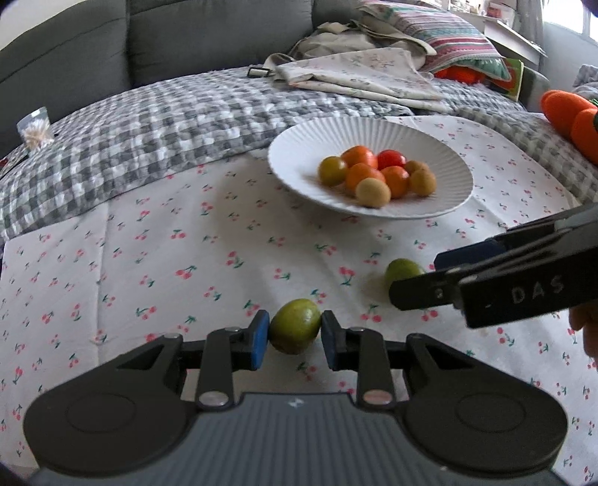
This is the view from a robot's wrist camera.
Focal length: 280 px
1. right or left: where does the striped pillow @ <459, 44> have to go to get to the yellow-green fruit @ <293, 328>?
left
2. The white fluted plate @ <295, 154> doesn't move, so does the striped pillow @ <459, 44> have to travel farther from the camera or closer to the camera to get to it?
closer
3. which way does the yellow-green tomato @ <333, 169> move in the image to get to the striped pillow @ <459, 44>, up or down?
up
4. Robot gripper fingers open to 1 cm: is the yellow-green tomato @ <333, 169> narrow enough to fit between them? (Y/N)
N.
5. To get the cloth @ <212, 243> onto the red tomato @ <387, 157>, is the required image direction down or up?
up
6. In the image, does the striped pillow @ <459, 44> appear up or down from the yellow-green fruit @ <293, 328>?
up
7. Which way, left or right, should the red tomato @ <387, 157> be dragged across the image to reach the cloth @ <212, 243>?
left
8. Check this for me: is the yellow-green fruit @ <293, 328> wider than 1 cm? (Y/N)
Y.
